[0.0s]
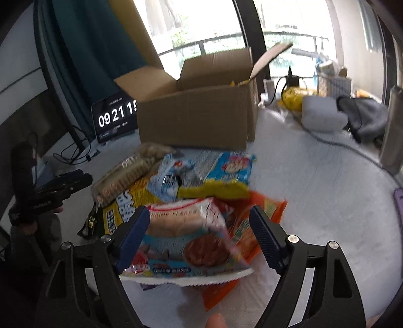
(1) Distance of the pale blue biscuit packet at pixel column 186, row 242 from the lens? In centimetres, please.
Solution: 11.8
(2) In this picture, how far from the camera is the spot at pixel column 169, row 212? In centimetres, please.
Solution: 13.7
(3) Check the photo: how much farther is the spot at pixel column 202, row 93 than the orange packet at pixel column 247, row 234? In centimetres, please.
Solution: 12.1
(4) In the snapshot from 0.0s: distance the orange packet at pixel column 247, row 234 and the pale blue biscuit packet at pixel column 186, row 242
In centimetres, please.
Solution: 6.8
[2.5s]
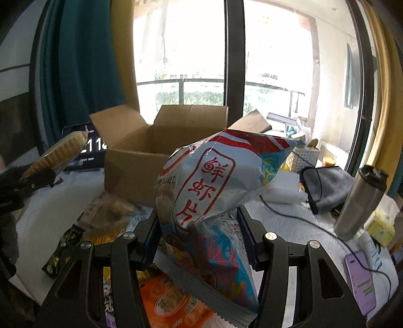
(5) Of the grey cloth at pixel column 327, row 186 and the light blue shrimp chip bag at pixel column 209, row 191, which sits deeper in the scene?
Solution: grey cloth
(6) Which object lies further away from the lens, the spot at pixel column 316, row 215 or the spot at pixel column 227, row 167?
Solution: spot at pixel column 316, row 215
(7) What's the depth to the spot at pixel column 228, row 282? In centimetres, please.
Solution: 6.4
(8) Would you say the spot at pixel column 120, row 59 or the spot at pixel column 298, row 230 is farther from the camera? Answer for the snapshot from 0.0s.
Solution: spot at pixel column 120, row 59
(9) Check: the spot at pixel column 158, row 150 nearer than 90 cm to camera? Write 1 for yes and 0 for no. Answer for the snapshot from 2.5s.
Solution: 1
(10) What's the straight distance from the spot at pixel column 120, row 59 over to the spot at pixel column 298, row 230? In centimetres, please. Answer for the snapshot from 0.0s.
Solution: 67.7
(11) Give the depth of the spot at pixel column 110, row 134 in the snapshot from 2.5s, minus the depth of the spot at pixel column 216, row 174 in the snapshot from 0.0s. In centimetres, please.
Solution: 15.1
